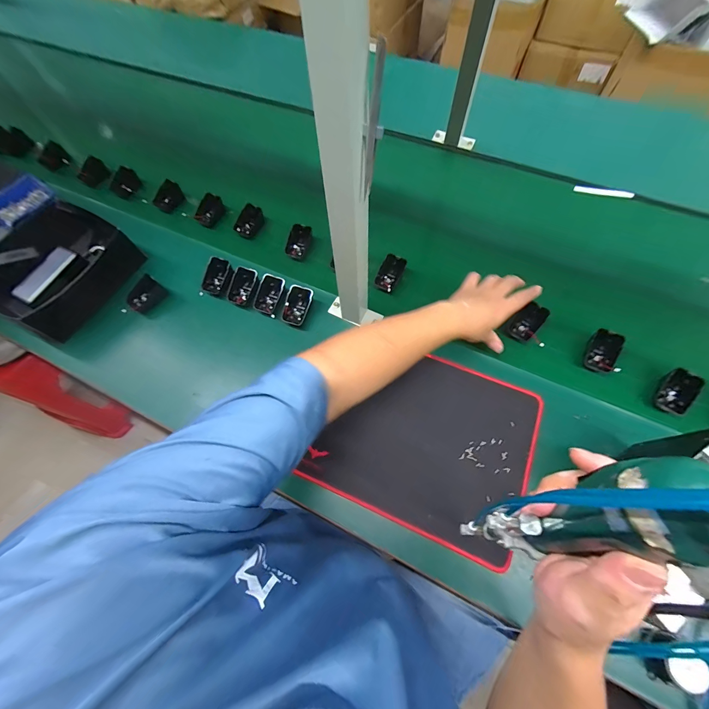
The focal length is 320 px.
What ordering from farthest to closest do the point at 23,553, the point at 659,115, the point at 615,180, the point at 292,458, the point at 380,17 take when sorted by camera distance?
the point at 380,17 > the point at 615,180 > the point at 659,115 > the point at 292,458 > the point at 23,553

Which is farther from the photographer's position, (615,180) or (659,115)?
(615,180)

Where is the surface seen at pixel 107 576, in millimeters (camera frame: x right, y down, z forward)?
(-137, 123, 179)

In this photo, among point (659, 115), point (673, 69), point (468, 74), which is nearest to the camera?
point (468, 74)

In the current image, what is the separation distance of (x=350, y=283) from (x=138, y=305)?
41.9 centimetres

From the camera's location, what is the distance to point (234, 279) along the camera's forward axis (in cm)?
61.4

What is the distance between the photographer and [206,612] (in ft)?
0.670

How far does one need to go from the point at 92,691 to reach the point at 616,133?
130.8 cm

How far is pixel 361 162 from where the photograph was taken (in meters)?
0.324

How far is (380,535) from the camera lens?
0.510 metres

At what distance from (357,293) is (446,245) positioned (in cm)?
63.1

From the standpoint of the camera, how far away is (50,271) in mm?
557

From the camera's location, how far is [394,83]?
42.44 inches

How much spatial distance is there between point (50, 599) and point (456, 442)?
497mm

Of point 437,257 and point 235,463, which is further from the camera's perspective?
point 437,257

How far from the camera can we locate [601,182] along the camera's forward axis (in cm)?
92.1

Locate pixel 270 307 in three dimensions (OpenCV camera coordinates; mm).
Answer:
(-157, -88, 599)

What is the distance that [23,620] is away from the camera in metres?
0.155

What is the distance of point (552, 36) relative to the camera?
1.205 meters

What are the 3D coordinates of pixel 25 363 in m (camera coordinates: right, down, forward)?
(-0.829, 0.023, 0.811)

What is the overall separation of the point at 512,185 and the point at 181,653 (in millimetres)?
1103

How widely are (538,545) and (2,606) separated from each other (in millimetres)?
353

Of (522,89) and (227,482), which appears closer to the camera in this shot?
(227,482)
